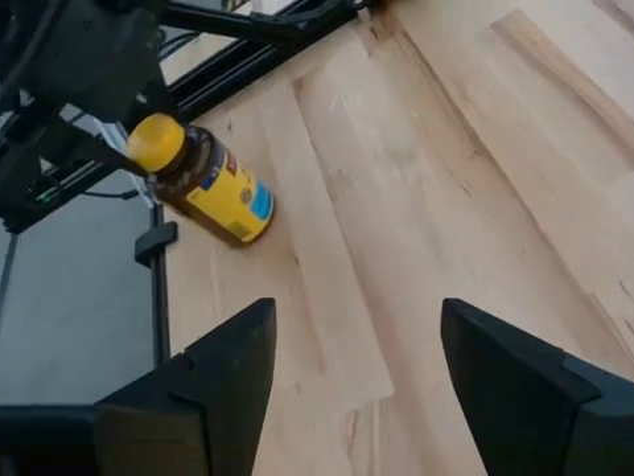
Input: What's smaller in real life, the yellow cap located at <157, 138> or the yellow-capped amber bottle?
Output: the yellow cap
Input: Which way should someone move the yellow-capped amber bottle so it appears centred left-to-right in the photo, with the camera unchanged?
Output: right
Input: With respect to the yellow cap located at <157, 138>, what is the relative position of the yellow-capped amber bottle located at <213, 191> along the camera's left/right, up/down and forward/back axes? (Unit: centimeters)
Output: 3.6 cm right, then 3.8 cm down, then 3.1 cm forward
